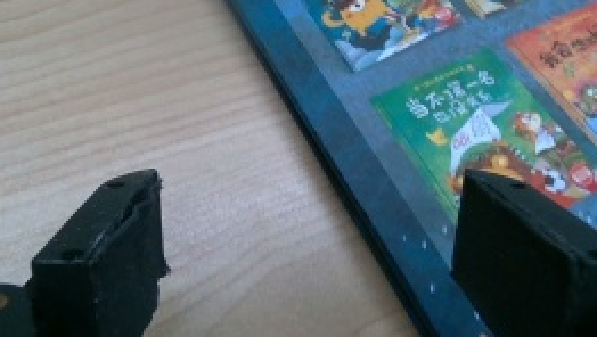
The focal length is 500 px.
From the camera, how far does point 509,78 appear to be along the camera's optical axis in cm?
14.5

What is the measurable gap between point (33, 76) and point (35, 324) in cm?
10.4

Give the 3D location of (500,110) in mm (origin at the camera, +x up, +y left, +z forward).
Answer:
(16, -55, 140)

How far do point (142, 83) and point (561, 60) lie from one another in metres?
0.122

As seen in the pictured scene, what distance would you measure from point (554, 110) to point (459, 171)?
0.034 metres

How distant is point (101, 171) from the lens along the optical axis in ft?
0.415

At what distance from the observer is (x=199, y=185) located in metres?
0.130

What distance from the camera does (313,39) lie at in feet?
0.501

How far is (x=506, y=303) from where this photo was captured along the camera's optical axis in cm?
8.2

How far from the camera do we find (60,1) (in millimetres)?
158

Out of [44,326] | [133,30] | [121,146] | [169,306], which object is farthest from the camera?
[133,30]

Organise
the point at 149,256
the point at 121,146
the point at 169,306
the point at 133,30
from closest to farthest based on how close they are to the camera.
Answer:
the point at 149,256 → the point at 169,306 → the point at 121,146 → the point at 133,30

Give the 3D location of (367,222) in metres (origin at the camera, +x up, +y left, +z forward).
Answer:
(-0.014, -0.017, 0.127)

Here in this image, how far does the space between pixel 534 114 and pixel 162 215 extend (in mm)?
103

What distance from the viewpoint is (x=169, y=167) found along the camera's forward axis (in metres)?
0.131

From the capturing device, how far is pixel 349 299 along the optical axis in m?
0.121

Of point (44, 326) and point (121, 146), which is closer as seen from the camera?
point (44, 326)

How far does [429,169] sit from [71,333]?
97 millimetres

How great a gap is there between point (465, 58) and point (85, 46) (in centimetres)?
11.5

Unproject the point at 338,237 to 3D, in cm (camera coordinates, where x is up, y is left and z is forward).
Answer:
(-1.8, -1.0, 12.9)

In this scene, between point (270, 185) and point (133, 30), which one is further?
point (133, 30)

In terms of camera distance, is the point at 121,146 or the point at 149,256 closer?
the point at 149,256

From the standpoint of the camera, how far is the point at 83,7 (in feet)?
0.517
